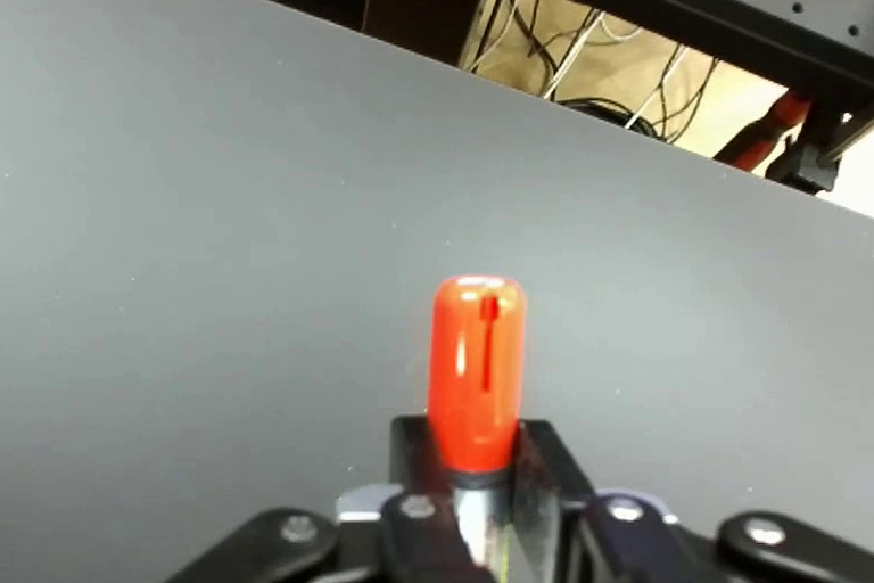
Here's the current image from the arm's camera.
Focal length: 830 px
Operator: Please tell me how long the red cap @ (477, 344) is. Measure in centimeters. Return JSON.
Robot: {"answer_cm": 4}
Operator: Estimate the distance between the camera and the red cap @ (477, 344). Measure in centimeters. Return JSON.
Robot: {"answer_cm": 16}
